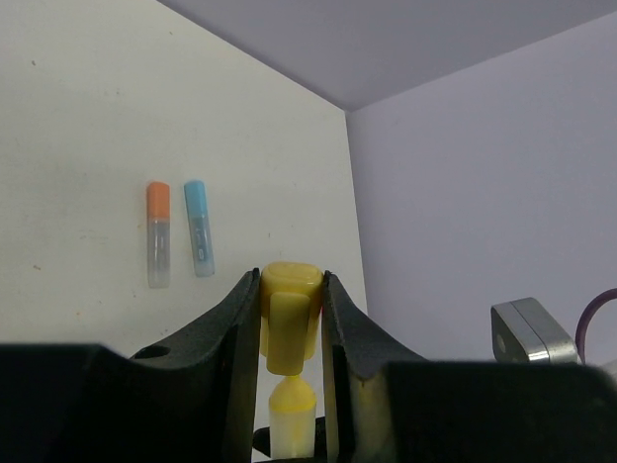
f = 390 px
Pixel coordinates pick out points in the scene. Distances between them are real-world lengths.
Between pixel (135, 347) and pixel (290, 182), what's the distance? No need to be exact. Tell me briefly.
Answer:
About 36 centimeters.
Between pixel (70, 18) and pixel (130, 175), what's the distance? No need to be exact. Tell me briefly.
Answer:
About 17 centimeters.
Between pixel (450, 148) and pixel (240, 130), what's the distance? No need to be exact. Tell me briefly.
Answer:
About 43 centimeters.
Give the depth of pixel (135, 347) relative to the camera. No need to be exact. Tell me briefly.
Answer:
Around 40 centimeters.
Determine whether pixel (290, 182) is positioned farther from the camera than pixel (70, 18). (Y/N)
Answer:
Y.
Compute the depth of pixel (130, 175) in camera coordinates. No need to be exact. Answer in a sentence.
Answer:
Its depth is about 43 centimeters.
i need the depth for pixel (248, 24)
No need to be exact. Tell me briefly.
Answer:
Around 56 centimeters.
Compare the depth of pixel (450, 148) and pixel (240, 130). Which is farther? Answer in a sentence.
Answer:
The farther one is pixel (450, 148).
